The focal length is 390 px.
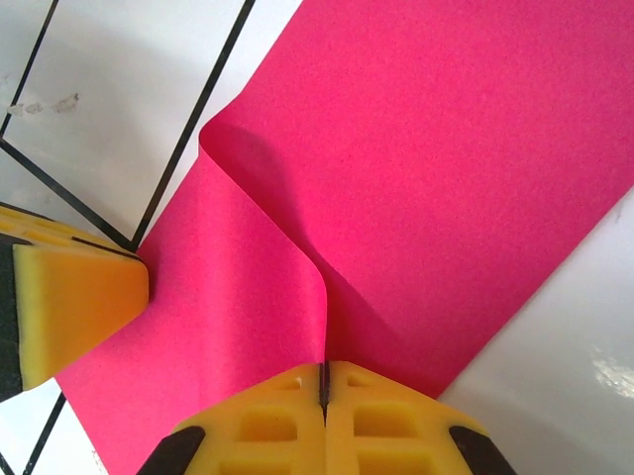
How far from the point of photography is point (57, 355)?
9.4 centimetres

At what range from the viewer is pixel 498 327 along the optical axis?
0.273 ft

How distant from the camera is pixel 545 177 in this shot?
0.270 feet

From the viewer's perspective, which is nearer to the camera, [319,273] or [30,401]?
[319,273]

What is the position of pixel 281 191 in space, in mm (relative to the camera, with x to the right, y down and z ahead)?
(-9, -14, 107)

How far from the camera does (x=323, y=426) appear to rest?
0.208ft

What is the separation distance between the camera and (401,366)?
0.295 ft

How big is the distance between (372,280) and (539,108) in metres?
0.053

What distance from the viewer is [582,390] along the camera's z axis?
0.076 m

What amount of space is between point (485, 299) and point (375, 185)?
37 mm

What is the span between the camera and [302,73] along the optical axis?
0.109 meters

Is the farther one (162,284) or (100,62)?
(100,62)

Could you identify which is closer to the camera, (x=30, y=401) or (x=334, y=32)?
(x=334, y=32)

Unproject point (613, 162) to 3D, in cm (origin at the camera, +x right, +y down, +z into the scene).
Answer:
(6.0, -1.6, 7.8)

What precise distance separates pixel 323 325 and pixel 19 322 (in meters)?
0.070

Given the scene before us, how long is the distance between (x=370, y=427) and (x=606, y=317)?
5.1cm

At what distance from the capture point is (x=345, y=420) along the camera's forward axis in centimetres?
6.5
